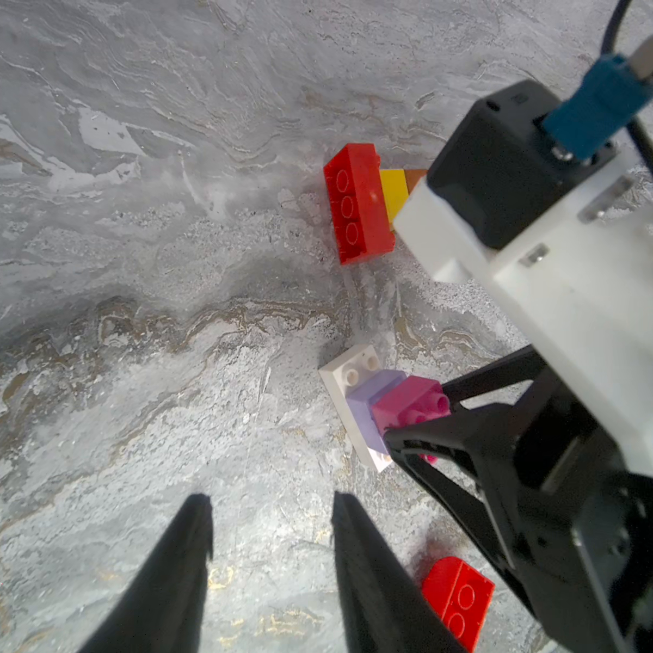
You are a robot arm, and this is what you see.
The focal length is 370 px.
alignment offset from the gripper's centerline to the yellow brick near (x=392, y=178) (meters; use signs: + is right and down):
0.073, -0.054
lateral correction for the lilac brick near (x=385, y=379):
right
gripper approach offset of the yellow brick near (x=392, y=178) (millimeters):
172
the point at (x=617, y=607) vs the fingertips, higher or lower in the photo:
lower
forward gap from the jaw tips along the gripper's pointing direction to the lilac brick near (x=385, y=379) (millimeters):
112
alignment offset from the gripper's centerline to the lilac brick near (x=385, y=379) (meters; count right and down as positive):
0.066, 0.043
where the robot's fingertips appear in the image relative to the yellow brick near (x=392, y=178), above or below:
below
